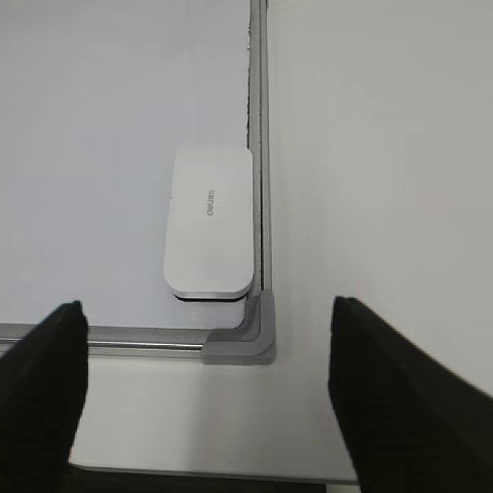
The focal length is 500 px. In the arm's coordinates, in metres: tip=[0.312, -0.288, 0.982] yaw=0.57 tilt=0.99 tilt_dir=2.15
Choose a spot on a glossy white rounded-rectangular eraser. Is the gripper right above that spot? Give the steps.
Glossy white rounded-rectangular eraser: pixel (209, 224)
Where the gripper would land: (210, 462)
Error right in the image ≈ 0.003 m
Error up in the image ≈ 0.170 m
Image right, in the arm's axes = (cos(yaw), sin(yaw)) = (cos(0.57), sin(0.57)) = (0.842, 0.540)
Image up, in the arm's axes = (-sin(yaw), cos(yaw)) = (-0.540, 0.842)
Move = error right × image right + error up × image up = 0.003 × (0.842, 0.540) + 0.170 × (-0.540, 0.842) = (-0.089, 0.145) m
New position = tip + move = (0.312, -0.288) + (-0.089, 0.145) = (0.223, -0.143) m
Distance to move = √((-0.089)² + 0.145²) = 0.170 m
Lined up (within 0.02 m)? 0.170 ≥ 0.02, so no
